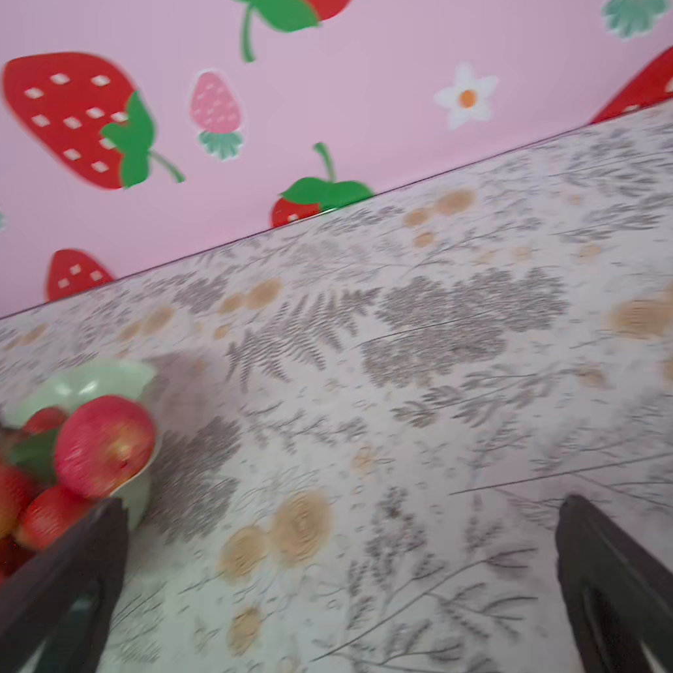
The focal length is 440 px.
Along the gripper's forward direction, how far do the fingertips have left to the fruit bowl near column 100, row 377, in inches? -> Still 10.0 inches.
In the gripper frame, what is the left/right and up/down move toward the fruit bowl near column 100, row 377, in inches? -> Go 8.5 inches to the left and 6.7 inches down.
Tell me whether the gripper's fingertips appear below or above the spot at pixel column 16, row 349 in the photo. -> The gripper's fingertips appear below the spot at pixel column 16, row 349 in the photo.
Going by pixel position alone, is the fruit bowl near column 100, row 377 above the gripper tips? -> Yes.
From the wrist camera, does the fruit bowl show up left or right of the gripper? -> Easy: left.
